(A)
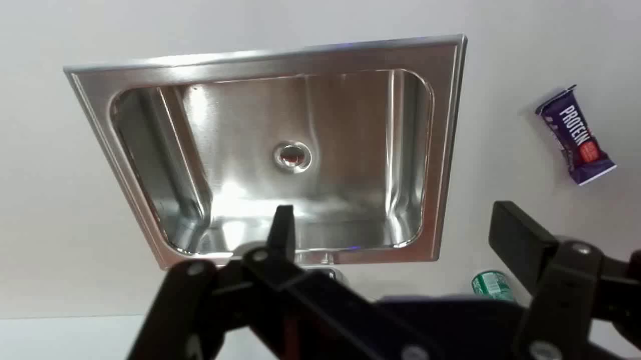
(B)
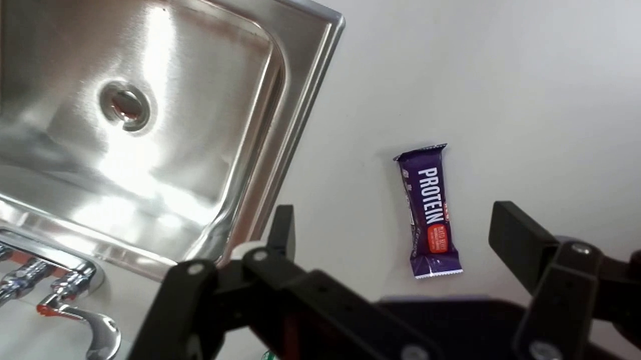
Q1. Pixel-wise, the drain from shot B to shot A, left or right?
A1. Right.

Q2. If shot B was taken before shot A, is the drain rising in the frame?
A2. No.

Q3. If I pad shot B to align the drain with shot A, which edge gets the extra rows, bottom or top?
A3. Top.

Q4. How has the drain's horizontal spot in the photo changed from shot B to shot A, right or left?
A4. Right.

